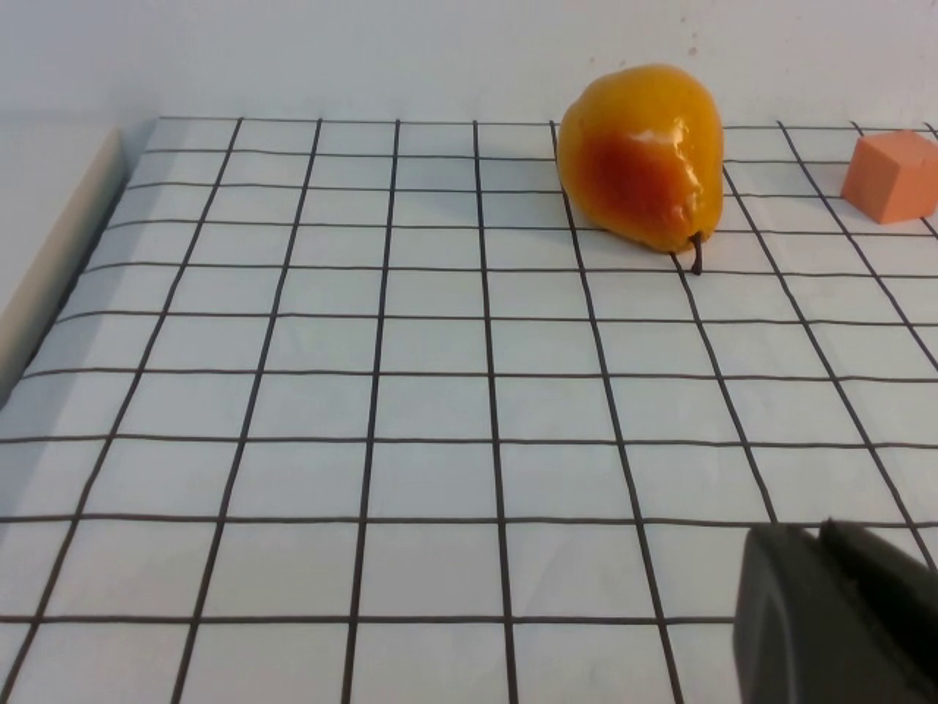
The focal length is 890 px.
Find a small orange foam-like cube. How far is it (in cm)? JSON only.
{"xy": [891, 175], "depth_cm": 47.9}
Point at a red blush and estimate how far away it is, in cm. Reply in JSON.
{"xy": [642, 154], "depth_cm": 42.6}
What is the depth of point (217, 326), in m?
0.404
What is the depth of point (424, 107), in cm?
57.3
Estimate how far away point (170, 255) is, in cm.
44.5
